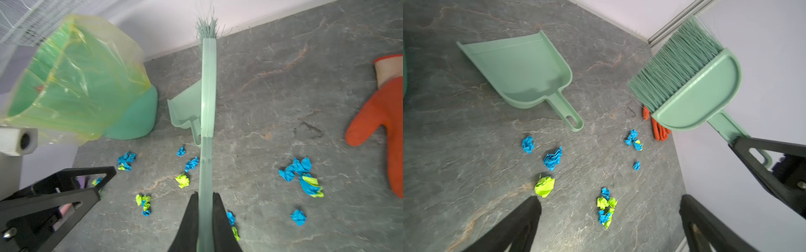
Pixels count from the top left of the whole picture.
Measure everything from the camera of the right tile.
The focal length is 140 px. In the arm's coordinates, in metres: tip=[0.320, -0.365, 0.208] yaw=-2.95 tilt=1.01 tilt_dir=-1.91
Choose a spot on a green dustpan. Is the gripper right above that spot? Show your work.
Green dustpan: at (525, 72)
Spot straight below the gripper: (533, 192)
Offset right in the picture ≈ -0.047 m
Offset up in the picture ≈ 0.195 m
Picture right, in the arm's axes = (cos(yaw), sin(yaw)) = (cos(-2.95), sin(-2.95)) = (-0.982, -0.190)
Picture up, in the arm's axes = (-sin(yaw), cos(yaw)) = (0.190, -0.982)
Move = offset right × picture right + offset up × picture up = -0.047 × (-0.982, -0.190) + 0.195 × (0.190, -0.982) = (0.083, -0.183) m
Target = tip + move = (0.320, -0.365) + (0.083, -0.183) = (0.403, -0.548) m
Length of the move = √(0.083² + (-0.183)²) = 0.201 m
Lined up (within 0.02 m)? 0.201 ≥ 0.02, so no
